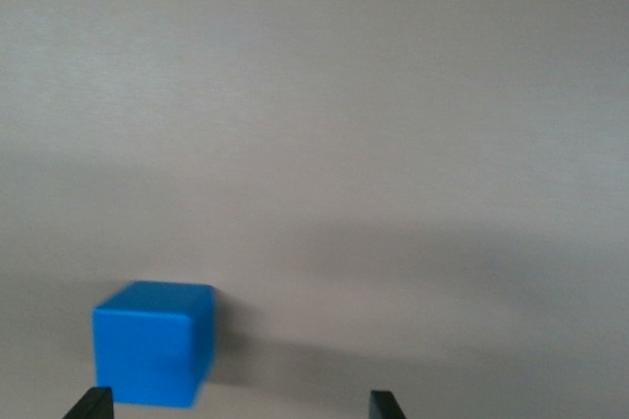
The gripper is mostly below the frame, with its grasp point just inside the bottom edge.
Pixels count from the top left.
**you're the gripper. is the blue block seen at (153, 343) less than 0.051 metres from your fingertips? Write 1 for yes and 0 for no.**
0

